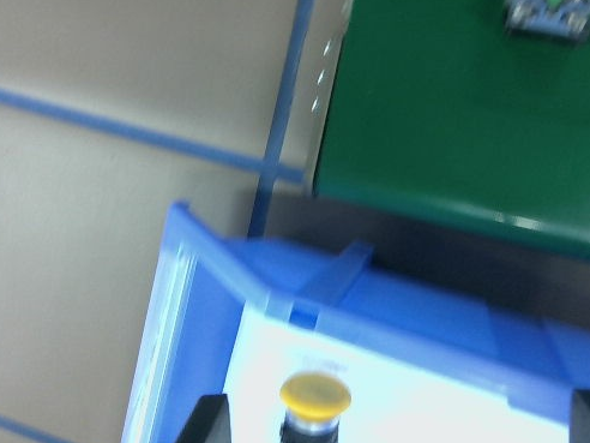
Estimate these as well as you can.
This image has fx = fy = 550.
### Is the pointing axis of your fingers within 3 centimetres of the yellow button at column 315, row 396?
no

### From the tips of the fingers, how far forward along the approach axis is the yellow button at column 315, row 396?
14.8 centimetres

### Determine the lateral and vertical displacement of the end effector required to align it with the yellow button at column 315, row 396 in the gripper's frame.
left 3.3 centimetres and down 6.7 centimetres

